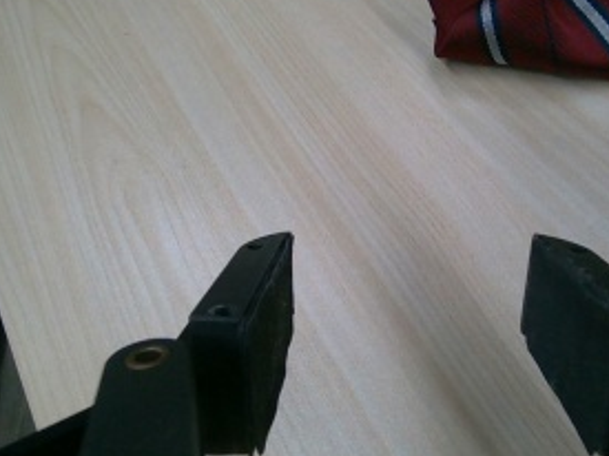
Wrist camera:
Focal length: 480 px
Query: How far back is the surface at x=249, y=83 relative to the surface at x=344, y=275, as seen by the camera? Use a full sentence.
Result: The distance from the camera to the surface at x=249, y=83 minus the distance to the surface at x=344, y=275 comes out to 1.5 inches.
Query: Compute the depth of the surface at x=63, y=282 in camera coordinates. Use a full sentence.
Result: Measured from the camera, the surface at x=63, y=282 is 8.1 inches away.
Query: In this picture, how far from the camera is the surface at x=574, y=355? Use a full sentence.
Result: Relative to the camera, the surface at x=574, y=355 sits at a depth of 3.0 inches.
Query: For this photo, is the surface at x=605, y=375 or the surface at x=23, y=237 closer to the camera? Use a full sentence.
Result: Comparing the surface at x=605, y=375 and the surface at x=23, y=237, the smaller distance from the camera belongs to the surface at x=605, y=375.
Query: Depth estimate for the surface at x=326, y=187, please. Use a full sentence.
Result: The distance from the camera to the surface at x=326, y=187 comes out to 7.1 inches.
